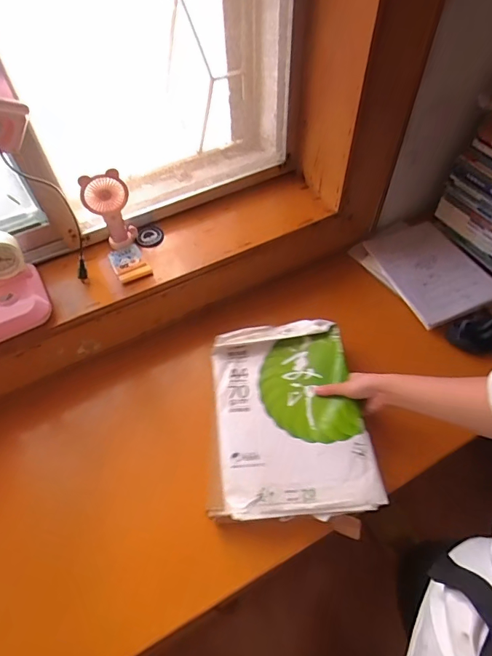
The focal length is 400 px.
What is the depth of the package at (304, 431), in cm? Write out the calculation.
Edge pixels: (320, 318), (318, 519)
True span ≈ 34.7 cm
Span in the image = √((320 − 318)² + (519 − 318)²) = 201 px
Depth = focal length × true span / span in the image = 400 × 34.7 / 201 = 69.1 cm
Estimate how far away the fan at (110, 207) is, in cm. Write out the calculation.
Edge pixels: (98, 174), (117, 250)
True span ≈ 14.8 cm
Span in the image = √((117 − 98)² + (250 − 174)²) = 78 px
Depth = focal length × true span / span in the image = 400 × 14.8 / 78 = 75.9 cm
